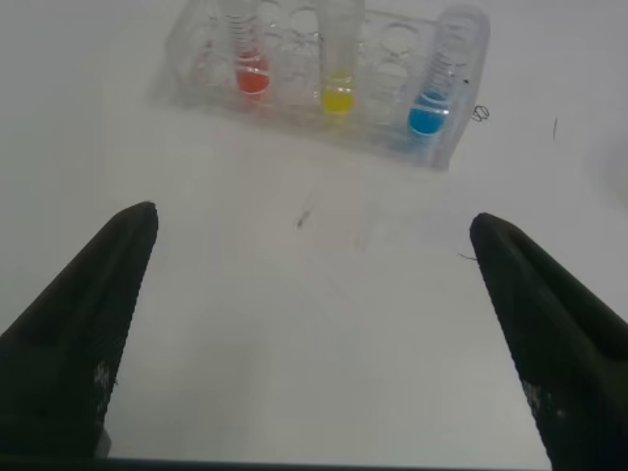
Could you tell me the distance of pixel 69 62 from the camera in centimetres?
41.5

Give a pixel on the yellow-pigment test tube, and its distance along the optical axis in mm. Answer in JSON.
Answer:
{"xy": [339, 66], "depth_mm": 323}

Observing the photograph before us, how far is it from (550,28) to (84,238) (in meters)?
0.471

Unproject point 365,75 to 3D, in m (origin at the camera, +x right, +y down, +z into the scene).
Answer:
(0.039, -0.124, 0.333)

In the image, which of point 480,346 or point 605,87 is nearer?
point 480,346

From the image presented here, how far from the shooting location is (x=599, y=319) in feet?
0.284

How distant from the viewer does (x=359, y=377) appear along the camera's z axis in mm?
301

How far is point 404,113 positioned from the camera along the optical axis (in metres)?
0.358

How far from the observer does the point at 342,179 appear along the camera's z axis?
36.1 cm

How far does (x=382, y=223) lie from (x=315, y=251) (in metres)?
0.059

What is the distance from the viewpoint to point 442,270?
332 millimetres

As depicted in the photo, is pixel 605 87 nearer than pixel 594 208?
No

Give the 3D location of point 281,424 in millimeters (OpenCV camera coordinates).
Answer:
(-22, 129, 288)

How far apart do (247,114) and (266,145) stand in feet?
0.128

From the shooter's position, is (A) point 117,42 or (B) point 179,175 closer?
(B) point 179,175

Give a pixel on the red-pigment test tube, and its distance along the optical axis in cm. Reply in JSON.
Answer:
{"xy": [249, 55], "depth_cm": 33.9}

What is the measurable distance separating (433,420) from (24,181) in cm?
39.0

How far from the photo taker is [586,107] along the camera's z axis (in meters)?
0.389

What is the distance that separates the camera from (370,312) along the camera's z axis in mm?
318

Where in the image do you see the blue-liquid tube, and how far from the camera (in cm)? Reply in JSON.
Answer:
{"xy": [433, 89], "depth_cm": 31.7}
